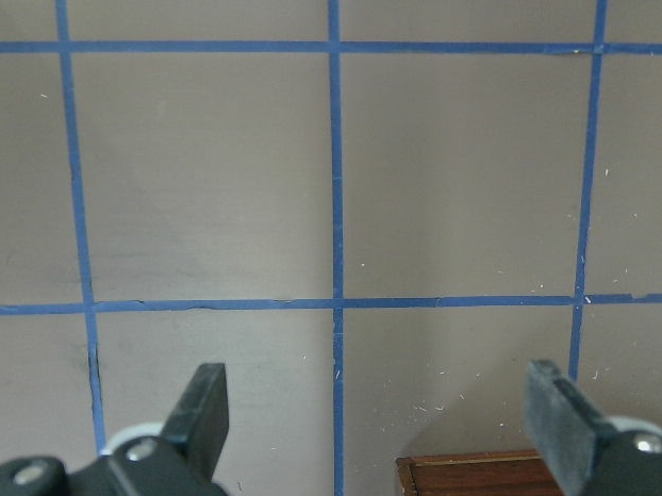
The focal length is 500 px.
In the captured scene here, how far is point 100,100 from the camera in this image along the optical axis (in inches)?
17.71

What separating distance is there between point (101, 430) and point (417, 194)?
0.390m

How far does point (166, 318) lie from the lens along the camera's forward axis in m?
0.484

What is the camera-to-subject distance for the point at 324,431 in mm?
505

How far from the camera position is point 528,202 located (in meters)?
0.473

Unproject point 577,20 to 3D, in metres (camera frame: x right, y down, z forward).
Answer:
(0.224, -0.207, 0.447)

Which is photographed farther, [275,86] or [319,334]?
[319,334]

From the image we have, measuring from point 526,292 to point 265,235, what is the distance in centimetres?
26.0

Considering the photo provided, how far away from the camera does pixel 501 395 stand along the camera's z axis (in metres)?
0.503

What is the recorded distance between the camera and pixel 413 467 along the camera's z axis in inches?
19.46

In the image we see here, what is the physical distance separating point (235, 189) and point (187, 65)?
4.64 inches

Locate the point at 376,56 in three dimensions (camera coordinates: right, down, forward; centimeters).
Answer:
(4.1, -17.3, 44.9)

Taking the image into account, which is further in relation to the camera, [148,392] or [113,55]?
[148,392]

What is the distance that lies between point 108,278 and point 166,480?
1.416 feet

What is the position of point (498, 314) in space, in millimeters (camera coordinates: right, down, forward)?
(166, 66, 490)

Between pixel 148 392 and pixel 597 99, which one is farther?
pixel 148 392

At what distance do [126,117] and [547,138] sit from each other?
1.278 ft

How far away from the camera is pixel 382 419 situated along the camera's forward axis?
505mm

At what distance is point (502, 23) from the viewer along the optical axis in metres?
0.446

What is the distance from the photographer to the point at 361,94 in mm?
454

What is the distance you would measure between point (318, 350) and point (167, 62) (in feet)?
0.992
